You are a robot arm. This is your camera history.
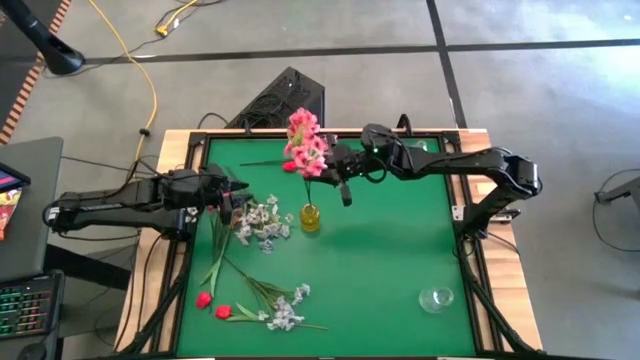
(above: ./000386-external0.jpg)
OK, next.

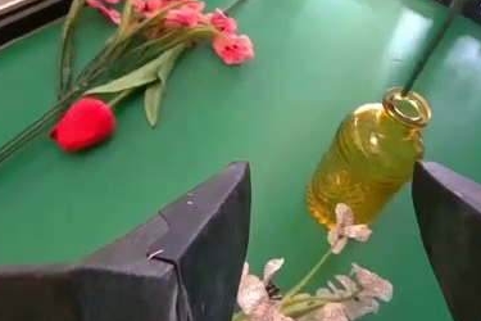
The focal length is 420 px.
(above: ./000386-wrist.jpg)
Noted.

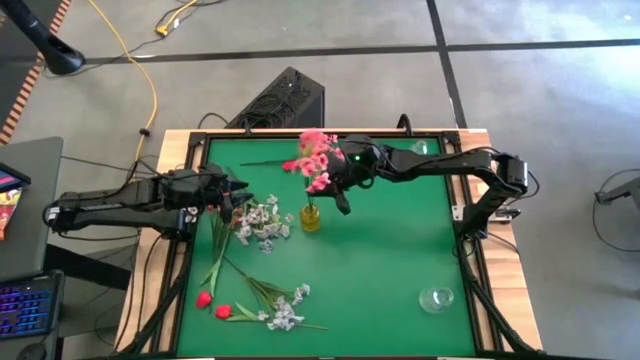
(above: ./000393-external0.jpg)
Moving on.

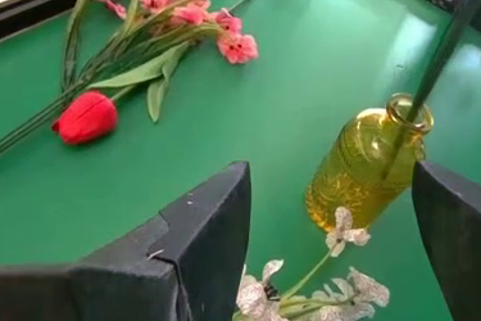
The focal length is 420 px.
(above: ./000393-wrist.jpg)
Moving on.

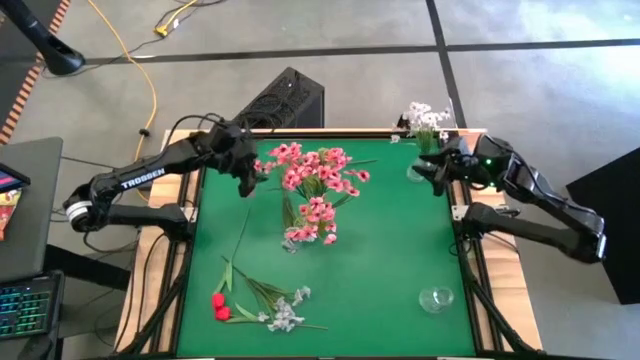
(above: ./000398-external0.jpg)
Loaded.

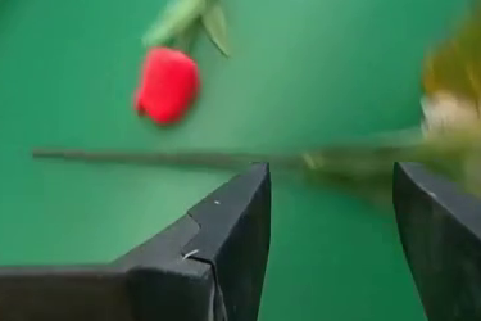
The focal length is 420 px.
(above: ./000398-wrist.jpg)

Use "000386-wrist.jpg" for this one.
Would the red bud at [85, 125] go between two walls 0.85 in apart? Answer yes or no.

No.

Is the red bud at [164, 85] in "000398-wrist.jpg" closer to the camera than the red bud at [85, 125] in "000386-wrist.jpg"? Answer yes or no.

Yes.

